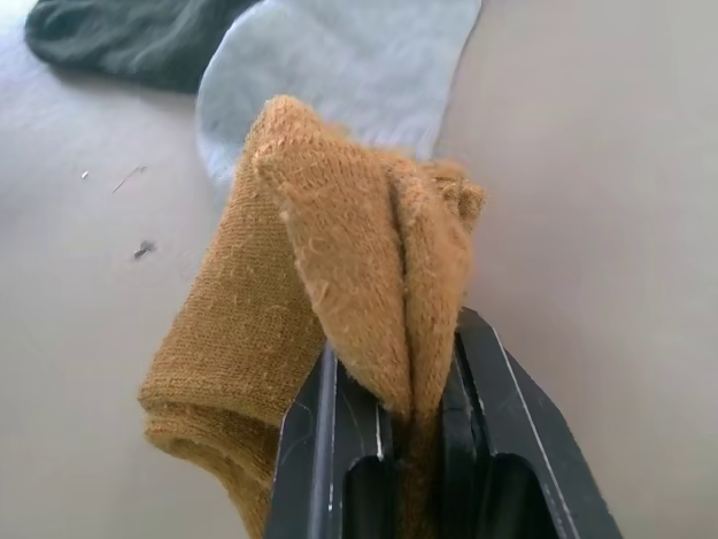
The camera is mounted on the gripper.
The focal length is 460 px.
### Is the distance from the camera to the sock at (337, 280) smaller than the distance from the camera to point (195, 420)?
yes

